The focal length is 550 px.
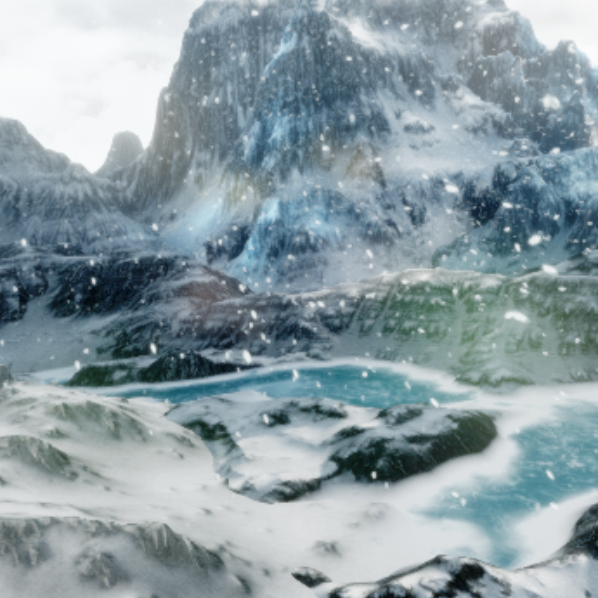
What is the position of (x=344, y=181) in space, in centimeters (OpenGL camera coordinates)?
(247, 665, -3007)

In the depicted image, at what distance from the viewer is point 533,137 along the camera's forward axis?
38747 millimetres

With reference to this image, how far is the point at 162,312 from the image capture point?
15.6m

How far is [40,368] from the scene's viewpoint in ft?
46.6

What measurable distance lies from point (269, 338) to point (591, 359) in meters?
7.11

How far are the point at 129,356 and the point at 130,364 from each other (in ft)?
5.58

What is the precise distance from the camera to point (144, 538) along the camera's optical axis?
460cm

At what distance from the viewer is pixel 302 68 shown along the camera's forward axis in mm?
35833

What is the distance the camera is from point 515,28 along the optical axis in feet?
137

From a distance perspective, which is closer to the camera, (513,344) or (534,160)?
(513,344)

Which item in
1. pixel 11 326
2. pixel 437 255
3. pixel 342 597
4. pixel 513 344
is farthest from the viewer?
pixel 437 255

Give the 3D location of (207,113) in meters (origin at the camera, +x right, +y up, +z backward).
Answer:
(-7.75, 15.72, -44.77)

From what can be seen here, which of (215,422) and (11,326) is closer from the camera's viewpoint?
(215,422)

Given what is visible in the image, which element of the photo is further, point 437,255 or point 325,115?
point 325,115

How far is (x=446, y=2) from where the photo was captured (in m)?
46.4

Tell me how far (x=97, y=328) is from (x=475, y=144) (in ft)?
93.3

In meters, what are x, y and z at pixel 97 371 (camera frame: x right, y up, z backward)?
(-4.45, -1.52, -12.53)

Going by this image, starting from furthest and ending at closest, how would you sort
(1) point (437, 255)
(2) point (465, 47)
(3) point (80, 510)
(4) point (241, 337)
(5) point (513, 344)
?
(2) point (465, 47), (1) point (437, 255), (4) point (241, 337), (5) point (513, 344), (3) point (80, 510)

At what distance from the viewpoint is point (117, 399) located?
31.5ft

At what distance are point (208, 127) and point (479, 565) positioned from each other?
44.0m

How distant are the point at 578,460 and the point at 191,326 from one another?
32.8ft

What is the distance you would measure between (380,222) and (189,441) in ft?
60.7

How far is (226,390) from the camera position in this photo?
1198 centimetres
